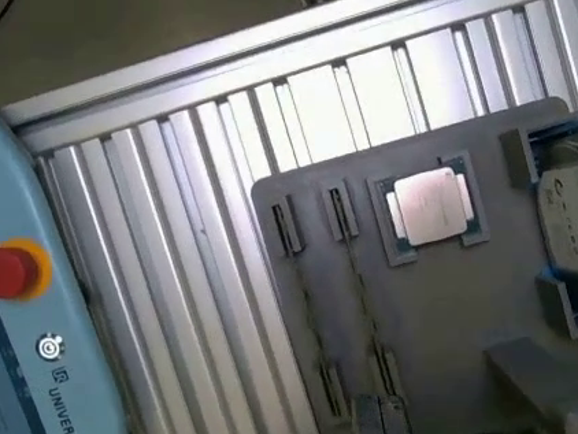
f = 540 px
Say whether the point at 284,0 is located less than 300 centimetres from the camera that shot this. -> Yes.
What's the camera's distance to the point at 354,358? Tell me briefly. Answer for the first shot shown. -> The point at 354,358 sits about 34.3 centimetres away.
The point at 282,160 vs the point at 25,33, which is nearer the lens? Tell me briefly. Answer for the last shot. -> Closer: the point at 282,160
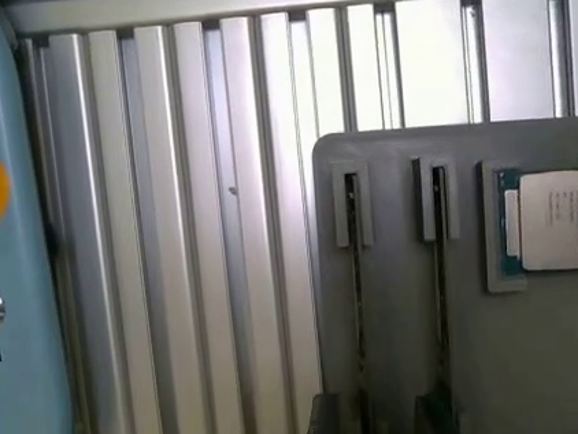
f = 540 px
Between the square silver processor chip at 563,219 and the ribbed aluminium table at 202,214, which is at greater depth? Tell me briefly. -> The more distant is the ribbed aluminium table.
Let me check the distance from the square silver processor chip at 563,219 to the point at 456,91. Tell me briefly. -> They're about 7.6 centimetres apart.
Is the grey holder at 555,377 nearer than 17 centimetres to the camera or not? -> No.
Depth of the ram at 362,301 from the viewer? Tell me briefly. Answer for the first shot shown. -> The camera is 34.3 centimetres from the ram at 362,301.
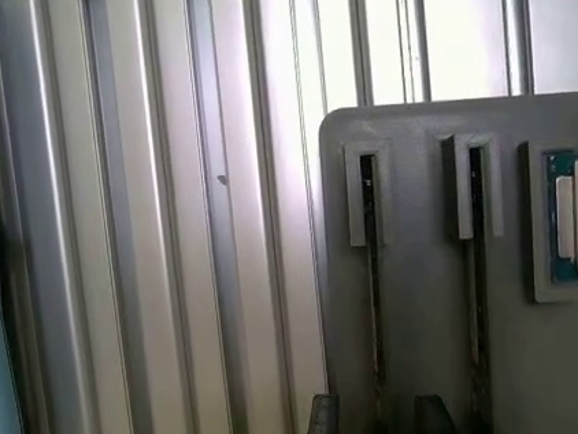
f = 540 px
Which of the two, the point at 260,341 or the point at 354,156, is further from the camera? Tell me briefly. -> That would be the point at 260,341.
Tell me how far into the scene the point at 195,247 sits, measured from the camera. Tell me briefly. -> I'd say 21.9 centimetres.
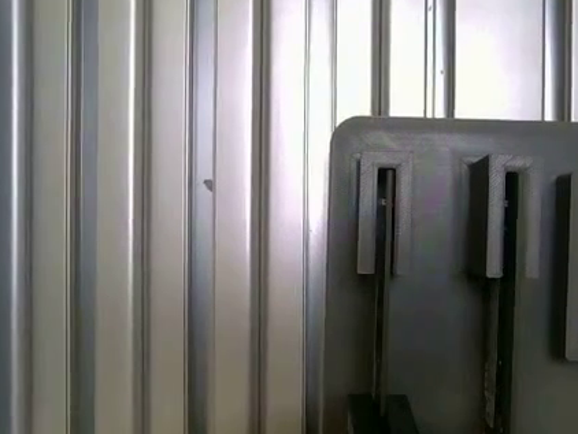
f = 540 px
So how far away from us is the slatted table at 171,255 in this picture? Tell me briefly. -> Its depth is about 18.8 centimetres.
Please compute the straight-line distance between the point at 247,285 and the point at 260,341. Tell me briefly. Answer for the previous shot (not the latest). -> Best guess: 2.3 centimetres.
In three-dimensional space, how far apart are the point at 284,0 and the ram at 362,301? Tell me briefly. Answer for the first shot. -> They're about 101.8 centimetres apart.
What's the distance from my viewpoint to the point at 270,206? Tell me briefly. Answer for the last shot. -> I'd say 18.5 centimetres.
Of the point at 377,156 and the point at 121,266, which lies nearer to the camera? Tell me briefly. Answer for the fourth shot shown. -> The point at 377,156 is the nearer one.
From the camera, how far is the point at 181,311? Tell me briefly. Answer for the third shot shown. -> Depth: 22.1 centimetres.
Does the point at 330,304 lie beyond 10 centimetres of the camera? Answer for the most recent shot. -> Yes.
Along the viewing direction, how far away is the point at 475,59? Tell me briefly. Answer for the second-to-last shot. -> Roughly 20.4 centimetres.
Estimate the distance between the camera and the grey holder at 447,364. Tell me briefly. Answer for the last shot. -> 16.6 centimetres from the camera.
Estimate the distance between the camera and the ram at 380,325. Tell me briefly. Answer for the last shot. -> Roughly 16.7 centimetres.
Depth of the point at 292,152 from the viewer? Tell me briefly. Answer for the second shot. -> 25.8 centimetres.
